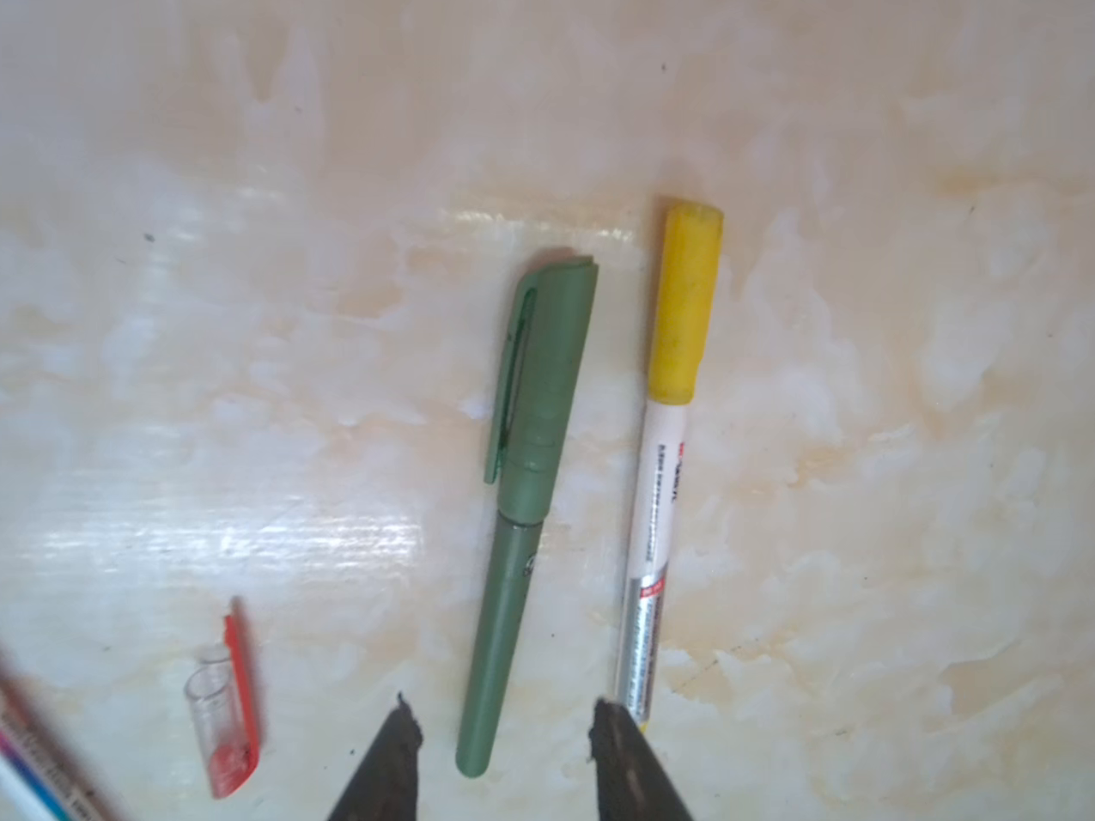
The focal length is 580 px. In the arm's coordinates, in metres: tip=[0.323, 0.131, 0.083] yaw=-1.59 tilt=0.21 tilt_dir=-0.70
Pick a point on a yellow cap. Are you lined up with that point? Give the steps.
Yellow cap: pixel (684, 301)
Where the gripper would land: (468, 542)
Offset right in the picture ~ 0.048 m
Offset up in the picture ~ 0.059 m
Picture right, in the arm's axes = (cos(yaw), sin(yaw)) = (cos(-1.59), sin(-1.59)) = (-0.019, -1.000)
Picture up, in the arm's axes = (-sin(yaw), cos(yaw)) = (1.000, -0.019)
Move = offset right * picture right + offset up * picture up = 0.048 * (-0.019, -1.000) + 0.059 * (1.000, -0.019) = (0.058, -0.049) m
New position = tip + move = (0.323, 0.131) + (0.058, -0.049) = (0.381, 0.082) m
Distance to move = sqrt(0.058**2 + (-0.049)**2) = 0.076 m
Lined up (within 0.02 m)? 0.076 >= 0.02, so no
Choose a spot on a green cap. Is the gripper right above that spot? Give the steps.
Green cap: pixel (550, 345)
Where the gripper would land: (468, 542)
Offset right in the picture ~ 0.018 m
Offset up in the picture ~ 0.050 m
Picture right, in the arm's axes = (cos(yaw), sin(yaw)) = (cos(-1.59), sin(-1.59)) = (-0.019, -1.000)
Picture up, in the arm's axes = (-sin(yaw), cos(yaw)) = (1.000, -0.019)
Move = offset right * picture right + offset up * picture up = 0.018 * (-0.019, -1.000) + 0.050 * (1.000, -0.019) = (0.050, -0.019) m
New position = tip + move = (0.323, 0.131) + (0.050, -0.019) = (0.373, 0.112) m
Distance to move = sqrt(0.050**2 + (-0.019)**2) = 0.053 m
Lined up (within 0.02 m)? 0.053 >= 0.02, so no
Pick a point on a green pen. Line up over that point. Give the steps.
Green pen: pixel (506, 597)
Where the gripper would land: (468, 542)
Offset right in the picture ~ 0.009 m
Offset up in the picture ~ -0.011 m
Picture right, in the arm's axes = (cos(yaw), sin(yaw)) = (cos(-1.59), sin(-1.59)) = (-0.019, -1.000)
Picture up, in the arm's axes = (-sin(yaw), cos(yaw)) = (1.000, -0.019)
Move = offset right * picture right + offset up * picture up = 0.009 * (-0.019, -1.000) + (-0.011) * (1.000, -0.019) = (-0.011, -0.009) m
New position = tip + move = (0.323, 0.131) + (-0.011, -0.009) = (0.312, 0.122) m
Distance to move = sqrt((-0.011)**2 + (-0.009)**2) = 0.014 m
Lined up before moving (within 0.02 m)? 0.014 < 0.02, so yes
